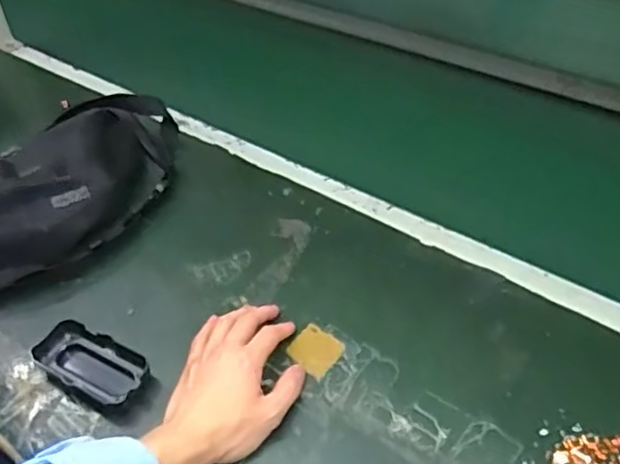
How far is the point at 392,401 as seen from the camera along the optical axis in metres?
0.535

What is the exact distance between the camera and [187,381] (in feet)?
1.726

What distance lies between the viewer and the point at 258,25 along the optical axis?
3.752ft

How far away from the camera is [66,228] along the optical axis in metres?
0.653

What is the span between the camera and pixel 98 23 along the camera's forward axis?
4.269ft

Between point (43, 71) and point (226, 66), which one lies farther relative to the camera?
point (226, 66)

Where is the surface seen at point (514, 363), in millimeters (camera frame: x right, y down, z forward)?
(180, 117, 551)

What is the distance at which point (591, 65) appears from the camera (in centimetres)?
113.3

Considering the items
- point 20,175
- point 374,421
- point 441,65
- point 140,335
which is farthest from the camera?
point 441,65

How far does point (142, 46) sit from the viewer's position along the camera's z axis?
4.094 ft

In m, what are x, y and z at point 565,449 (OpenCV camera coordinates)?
(0.200, 0.171, 0.490)

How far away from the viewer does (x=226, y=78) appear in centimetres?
113.5

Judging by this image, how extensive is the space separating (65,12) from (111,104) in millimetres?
732

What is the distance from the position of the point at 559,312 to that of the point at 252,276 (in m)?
0.301

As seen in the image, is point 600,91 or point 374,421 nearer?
point 374,421

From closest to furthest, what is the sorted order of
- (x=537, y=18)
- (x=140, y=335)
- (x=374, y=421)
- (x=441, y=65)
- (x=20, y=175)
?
(x=374, y=421) < (x=140, y=335) < (x=20, y=175) < (x=441, y=65) < (x=537, y=18)

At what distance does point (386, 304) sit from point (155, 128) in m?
0.379

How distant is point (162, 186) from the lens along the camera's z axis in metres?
0.716

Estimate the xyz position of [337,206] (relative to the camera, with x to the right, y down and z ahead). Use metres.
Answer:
(0.032, -0.030, 0.714)

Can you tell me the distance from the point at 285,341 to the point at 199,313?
0.097 m

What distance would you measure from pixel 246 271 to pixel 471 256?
0.232 metres

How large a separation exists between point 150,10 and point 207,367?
0.933 metres

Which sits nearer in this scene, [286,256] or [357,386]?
[357,386]
